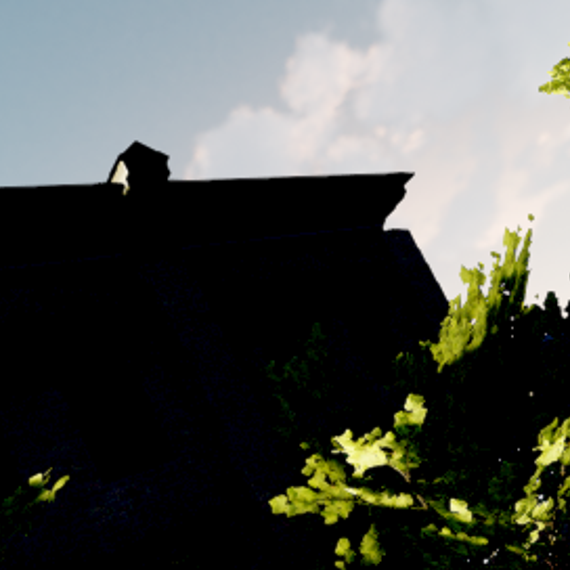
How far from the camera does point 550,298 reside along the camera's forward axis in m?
9.69

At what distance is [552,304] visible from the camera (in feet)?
31.9

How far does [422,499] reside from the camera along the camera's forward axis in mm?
5288

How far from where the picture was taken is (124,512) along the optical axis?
791 cm

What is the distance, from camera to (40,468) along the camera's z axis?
7.77 meters
